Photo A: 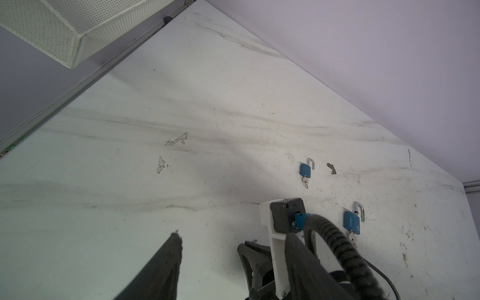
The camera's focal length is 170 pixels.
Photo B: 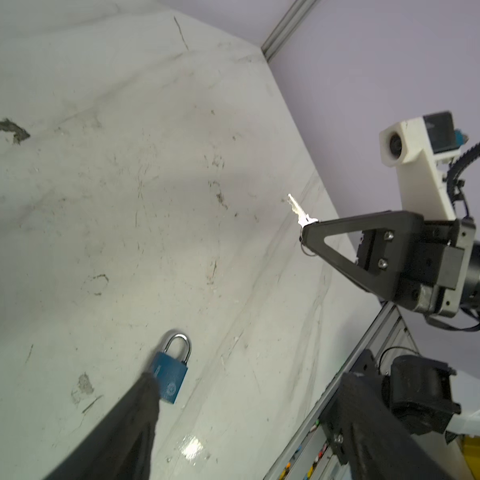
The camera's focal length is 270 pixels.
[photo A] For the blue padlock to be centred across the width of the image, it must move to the left.
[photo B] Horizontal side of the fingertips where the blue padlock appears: left
